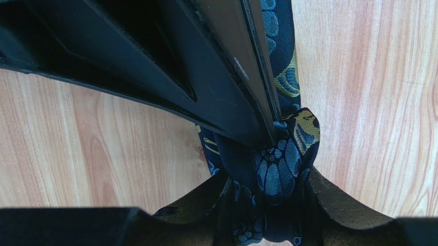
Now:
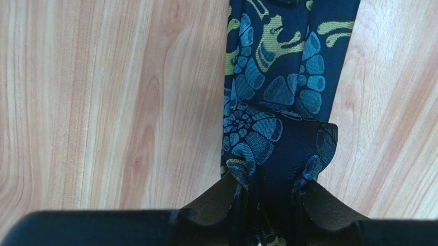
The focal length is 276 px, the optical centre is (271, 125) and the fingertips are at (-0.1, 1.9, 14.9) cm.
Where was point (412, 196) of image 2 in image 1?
[380, 177]
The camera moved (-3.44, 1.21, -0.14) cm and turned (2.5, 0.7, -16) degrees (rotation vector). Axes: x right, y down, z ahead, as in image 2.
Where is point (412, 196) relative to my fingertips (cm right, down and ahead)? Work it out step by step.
In image 1: (380, 177)
Lens distortion: small
Without the rotation = (380, 177) rotated by (-2.5, -0.7, 16) degrees = (357, 217)
Disparity in x = 357 − 412 = -55 px
Pixels from centre = 357 − 271 = 86 px
Depth = (focal length × move right − pixels from centre × move ahead) / disparity = (276 × (-3.44) − 86 × (-0.14)) / (-55) = (-949.44 − (-12.04)) / (-55) = -937.4 / (-55) = 17.0 cm
Right of the camera ≈ 8.8 cm
Down from the camera ≈ 4.5 cm
Offset = (right, down, depth) − fingertips = (8.8, 4.5, 17.0) − (-0.1, 1.9, 14.9) = (8.9, 2.6, 2.1) cm
If I closed now, would that point be between the fingertips? no
